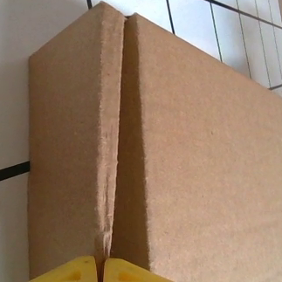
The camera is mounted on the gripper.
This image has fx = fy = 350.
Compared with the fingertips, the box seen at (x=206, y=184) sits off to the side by 0.046 m to the right.
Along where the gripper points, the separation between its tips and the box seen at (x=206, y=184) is 0.052 m.
